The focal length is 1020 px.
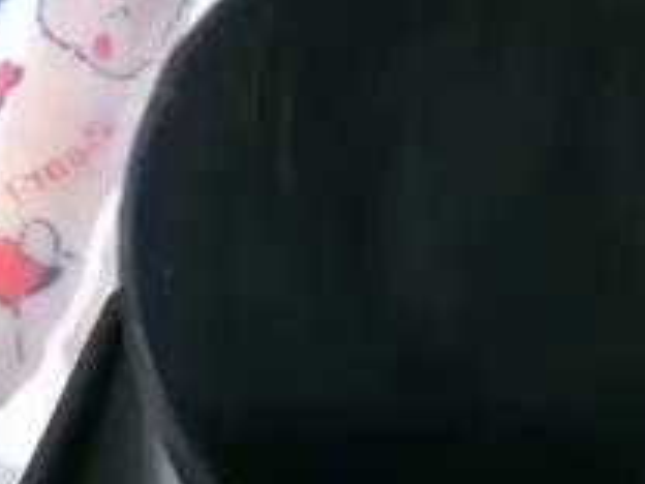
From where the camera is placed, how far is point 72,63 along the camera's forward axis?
1.758 ft

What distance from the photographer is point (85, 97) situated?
53.6 centimetres

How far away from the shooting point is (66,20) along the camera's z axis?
21.01 inches

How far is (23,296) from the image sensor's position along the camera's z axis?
0.517 meters
